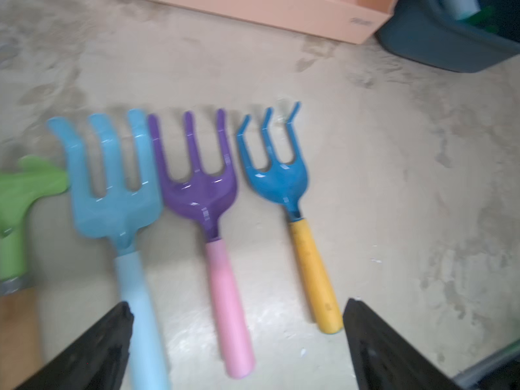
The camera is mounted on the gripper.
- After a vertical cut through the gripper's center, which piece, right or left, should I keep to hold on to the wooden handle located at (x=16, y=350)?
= left
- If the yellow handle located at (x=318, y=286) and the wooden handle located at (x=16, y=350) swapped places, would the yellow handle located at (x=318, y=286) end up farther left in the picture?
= yes
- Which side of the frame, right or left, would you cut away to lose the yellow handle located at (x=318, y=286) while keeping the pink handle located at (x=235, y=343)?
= right
